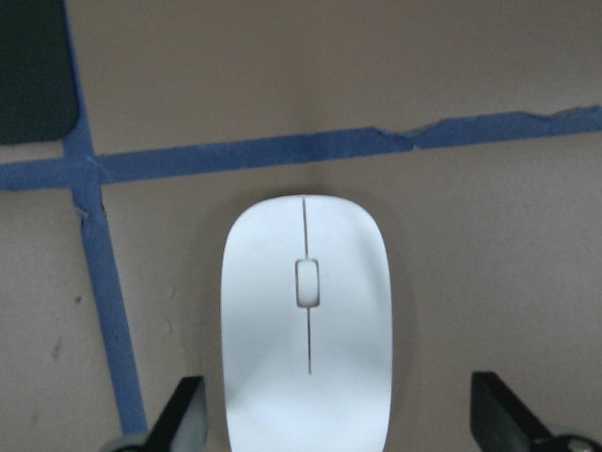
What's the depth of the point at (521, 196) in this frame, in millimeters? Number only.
162
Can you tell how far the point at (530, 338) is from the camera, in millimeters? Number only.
175
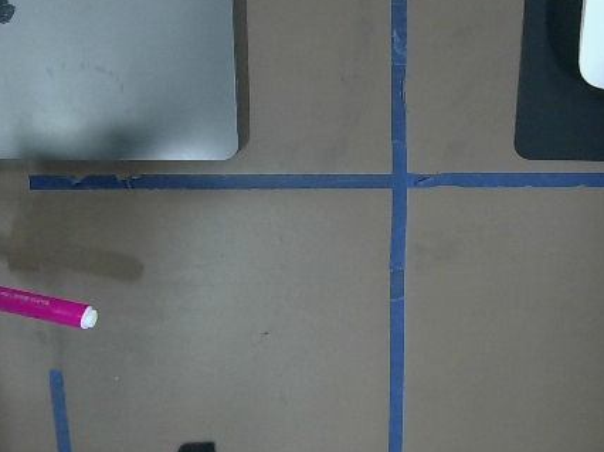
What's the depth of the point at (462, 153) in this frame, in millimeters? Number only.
431
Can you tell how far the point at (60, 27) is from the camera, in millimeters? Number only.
431
